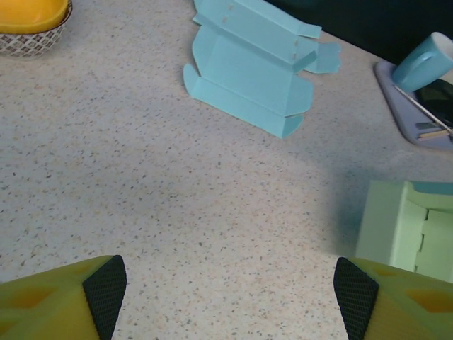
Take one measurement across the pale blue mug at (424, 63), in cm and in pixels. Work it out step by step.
Physical span ~ 7.6 cm
Opposite edges: (413, 51), (438, 78)
Apparent span = sqrt((438 - 413)**2 + (78 - 51)**2) = 37 px
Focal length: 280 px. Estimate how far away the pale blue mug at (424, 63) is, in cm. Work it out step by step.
Depth = focal length * physical span / apparent span = 280 * 7.6 / 37 = 57.5 cm
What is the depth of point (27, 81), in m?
0.306
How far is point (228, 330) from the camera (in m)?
0.268
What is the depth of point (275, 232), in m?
0.337
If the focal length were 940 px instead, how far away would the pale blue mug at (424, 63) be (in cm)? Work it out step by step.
Depth = focal length * physical span / apparent span = 940 * 7.6 / 37 = 193.1 cm
